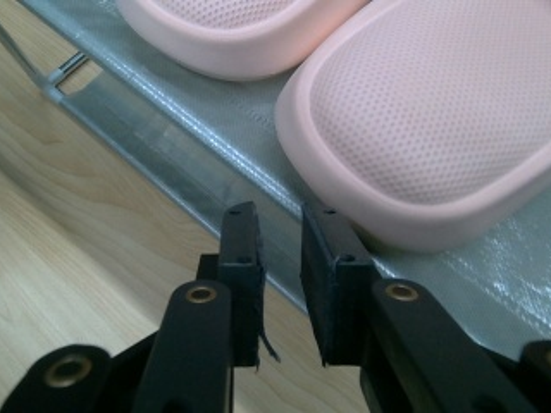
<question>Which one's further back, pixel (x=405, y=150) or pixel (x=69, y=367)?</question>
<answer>pixel (x=405, y=150)</answer>
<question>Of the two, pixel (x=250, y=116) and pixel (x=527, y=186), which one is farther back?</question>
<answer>Pixel (x=250, y=116) sits farther back.</answer>
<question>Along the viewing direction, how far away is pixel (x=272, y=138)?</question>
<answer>Looks like 14 cm.</answer>
